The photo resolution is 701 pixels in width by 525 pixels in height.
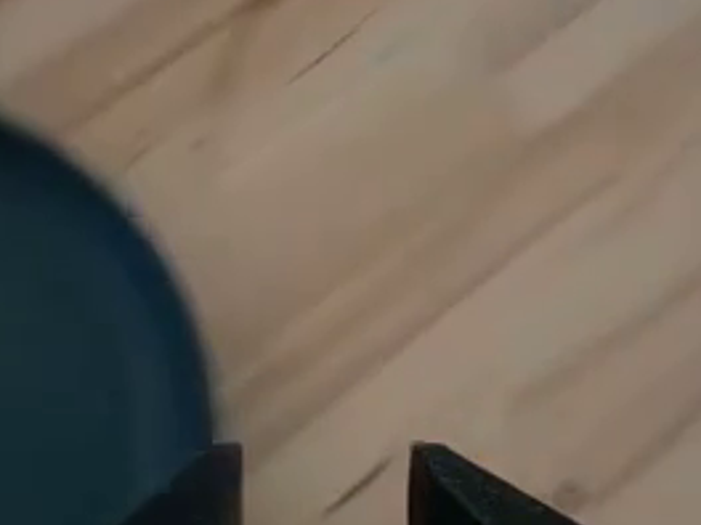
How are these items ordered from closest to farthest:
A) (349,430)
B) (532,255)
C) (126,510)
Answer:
(126,510) < (349,430) < (532,255)

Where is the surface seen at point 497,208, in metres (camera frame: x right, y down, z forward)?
(0.043, -0.016, 0.268)

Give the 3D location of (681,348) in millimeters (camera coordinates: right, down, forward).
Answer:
(97, 26, 264)

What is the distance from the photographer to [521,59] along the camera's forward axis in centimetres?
28.5

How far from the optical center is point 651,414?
0.255m

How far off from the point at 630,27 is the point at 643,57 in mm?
11

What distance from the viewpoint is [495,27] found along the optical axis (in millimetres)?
287

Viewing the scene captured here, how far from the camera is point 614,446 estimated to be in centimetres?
25.0

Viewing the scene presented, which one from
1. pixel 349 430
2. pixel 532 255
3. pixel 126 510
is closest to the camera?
pixel 126 510

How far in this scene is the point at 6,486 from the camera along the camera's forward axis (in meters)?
0.210

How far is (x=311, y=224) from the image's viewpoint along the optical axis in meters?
0.255

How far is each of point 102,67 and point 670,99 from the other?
0.178 metres

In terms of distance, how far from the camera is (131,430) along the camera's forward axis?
0.726ft

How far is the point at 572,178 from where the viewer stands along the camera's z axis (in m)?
0.275

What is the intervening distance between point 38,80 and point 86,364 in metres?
0.090

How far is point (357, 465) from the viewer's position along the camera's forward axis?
0.235 m

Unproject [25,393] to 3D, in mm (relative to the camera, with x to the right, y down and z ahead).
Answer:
(-86, 35, 218)

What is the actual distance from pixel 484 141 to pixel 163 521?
213 mm

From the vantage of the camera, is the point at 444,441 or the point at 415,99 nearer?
the point at 444,441

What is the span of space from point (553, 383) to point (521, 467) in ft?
0.088

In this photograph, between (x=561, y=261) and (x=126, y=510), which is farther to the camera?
(x=561, y=261)

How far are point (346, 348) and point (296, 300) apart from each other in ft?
0.065

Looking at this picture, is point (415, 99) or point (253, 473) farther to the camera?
point (415, 99)
